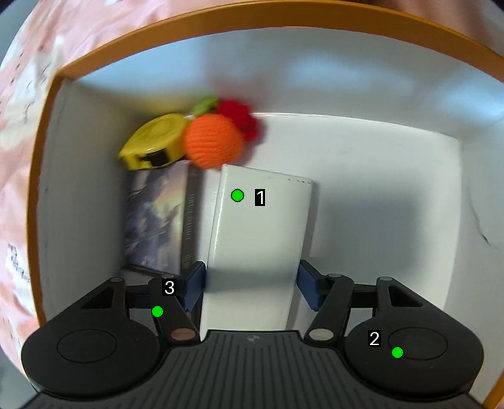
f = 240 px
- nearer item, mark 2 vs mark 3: mark 2
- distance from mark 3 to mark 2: 74 millimetres
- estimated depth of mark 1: 126 millimetres
